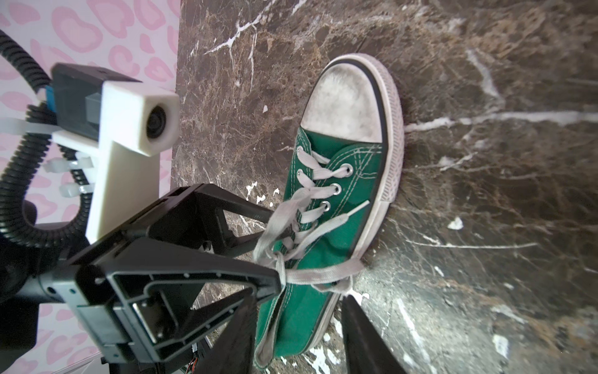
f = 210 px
Query: How wide is the shoe where the fingers would close on it?
Result: 7.4 cm
Query: So how long's the shoe?
Result: 25.6 cm
Query: What distance is there between the shoe at pixel (347, 155) and the scuffed white toe cap at pixel (341, 113)?
Result: 2.8 cm
